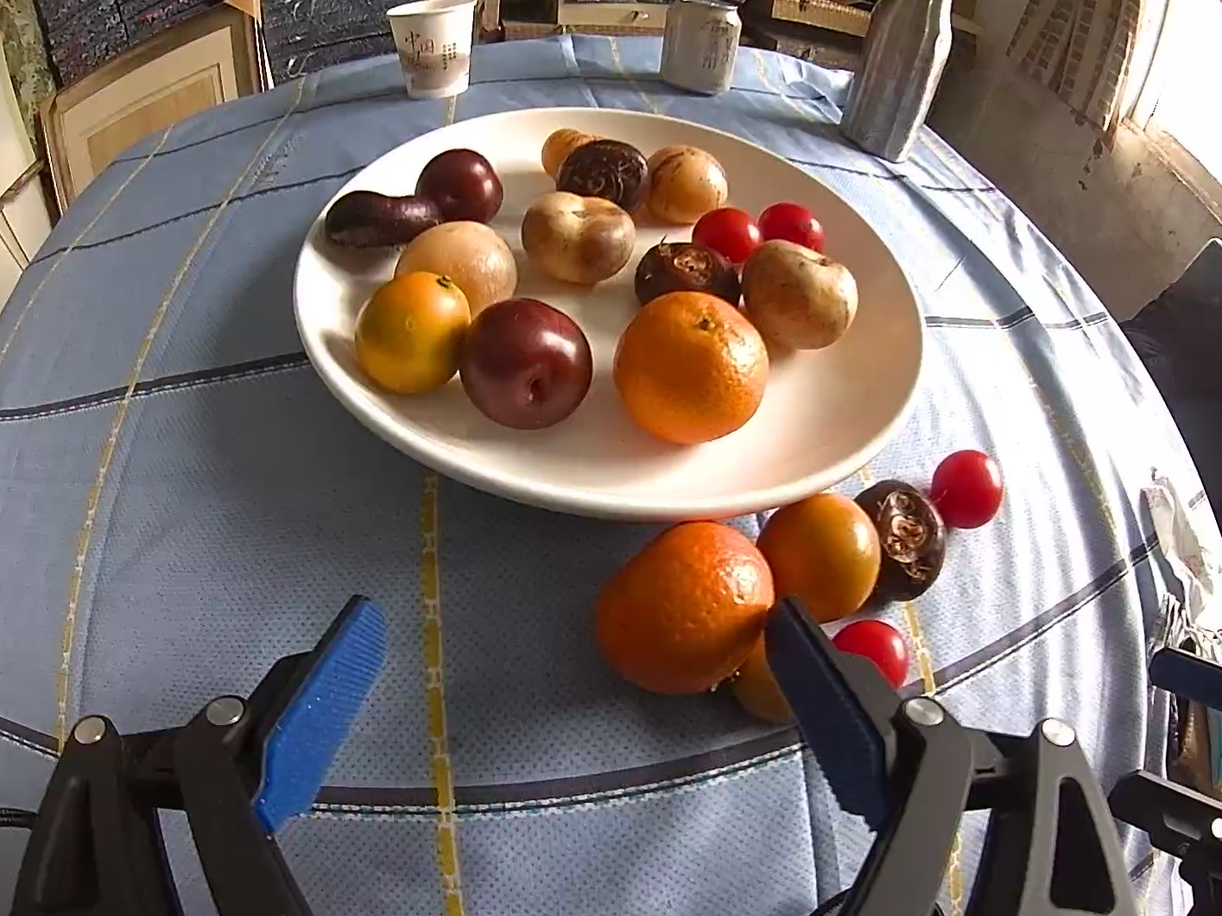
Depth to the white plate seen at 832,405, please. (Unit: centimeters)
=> 17.7 centimeters
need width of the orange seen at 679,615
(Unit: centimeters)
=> 4.4 centimeters
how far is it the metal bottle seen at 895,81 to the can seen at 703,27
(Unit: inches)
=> 6.6 inches
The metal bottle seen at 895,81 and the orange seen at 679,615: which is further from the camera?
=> the metal bottle
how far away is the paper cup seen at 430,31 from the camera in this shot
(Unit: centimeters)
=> 29.5 centimeters
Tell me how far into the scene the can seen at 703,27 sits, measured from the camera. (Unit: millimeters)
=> 318 millimeters
